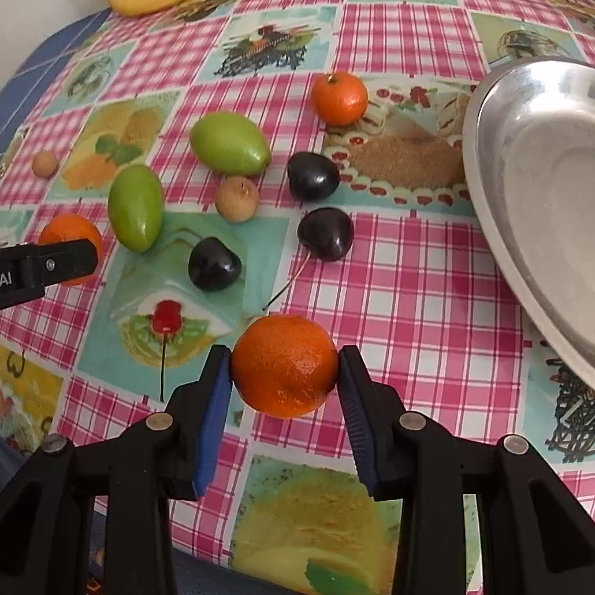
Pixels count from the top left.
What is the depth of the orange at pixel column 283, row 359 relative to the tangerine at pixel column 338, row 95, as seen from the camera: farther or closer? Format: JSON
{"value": "closer"}

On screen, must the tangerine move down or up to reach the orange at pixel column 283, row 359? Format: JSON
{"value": "down"}

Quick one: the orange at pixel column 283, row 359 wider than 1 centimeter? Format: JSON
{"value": true}

